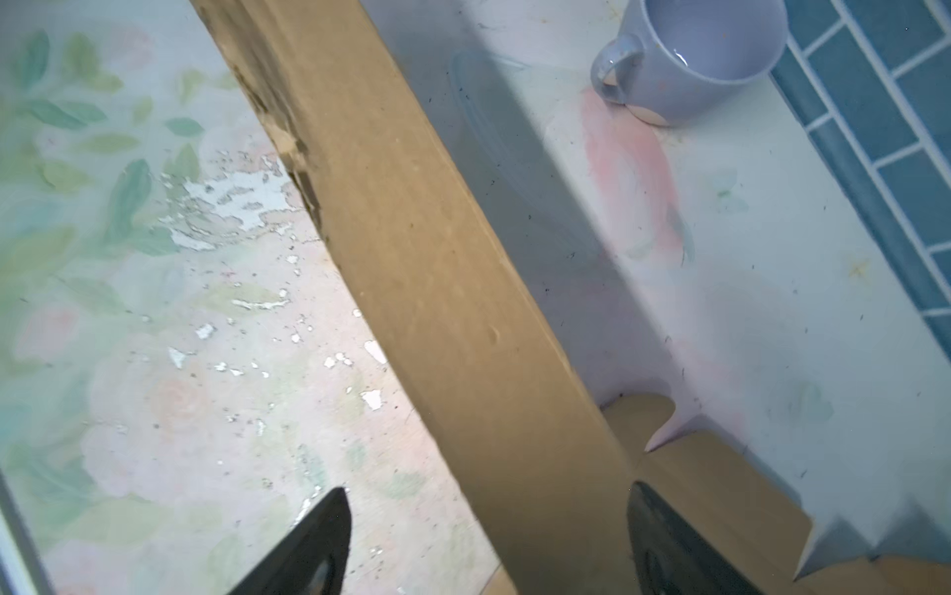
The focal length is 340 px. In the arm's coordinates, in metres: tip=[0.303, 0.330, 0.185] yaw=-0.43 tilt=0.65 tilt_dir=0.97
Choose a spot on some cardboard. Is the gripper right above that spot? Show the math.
Cardboard: pixel (543, 467)
Going straight down, the gripper lands at: (478, 498)
Error right in the picture ≈ 0.020 m
Error up in the picture ≈ 0.007 m
Picture right, in the arm's axes = (cos(yaw), sin(yaw)) = (cos(-0.43), sin(-0.43)) = (0.909, -0.417)
Picture up, in the arm's axes = (-sin(yaw), cos(yaw)) = (0.417, 0.909)
Move = error right × picture right + error up × picture up = 0.020 × (0.909, -0.417) + 0.007 × (0.417, 0.909) = (0.021, -0.002) m
Target = tip + move = (0.303, 0.330) + (0.021, -0.002) = (0.324, 0.328) m
Length of the move = √(0.021² + (-0.002)²) = 0.021 m
Lined up (within 0.02 m)? 0.021 ≥ 0.02, so no
